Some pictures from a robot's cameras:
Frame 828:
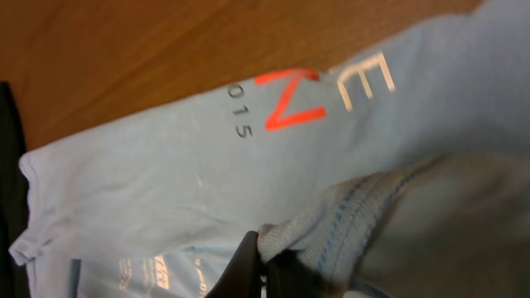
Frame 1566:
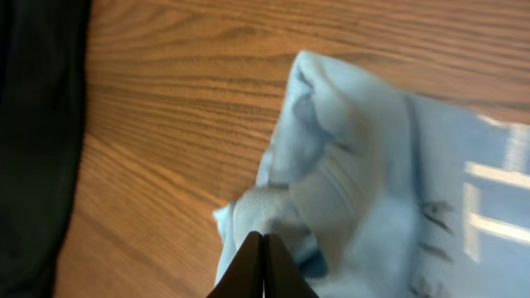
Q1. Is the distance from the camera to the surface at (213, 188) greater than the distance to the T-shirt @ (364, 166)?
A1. Yes.

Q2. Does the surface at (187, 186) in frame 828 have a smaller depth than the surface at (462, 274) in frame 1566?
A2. No.

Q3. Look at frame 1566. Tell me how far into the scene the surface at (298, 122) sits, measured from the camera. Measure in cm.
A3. 16.3cm.

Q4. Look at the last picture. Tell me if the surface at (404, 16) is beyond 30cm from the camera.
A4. No.

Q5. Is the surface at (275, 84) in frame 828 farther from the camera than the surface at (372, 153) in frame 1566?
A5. Yes.

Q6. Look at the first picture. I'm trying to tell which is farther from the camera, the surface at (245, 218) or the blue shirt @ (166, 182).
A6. The blue shirt @ (166, 182).

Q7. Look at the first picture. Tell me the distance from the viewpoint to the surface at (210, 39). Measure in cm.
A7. 23.9cm.

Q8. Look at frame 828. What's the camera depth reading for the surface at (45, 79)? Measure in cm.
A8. 41.2cm.

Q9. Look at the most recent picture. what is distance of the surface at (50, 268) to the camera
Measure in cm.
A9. 25.8cm.

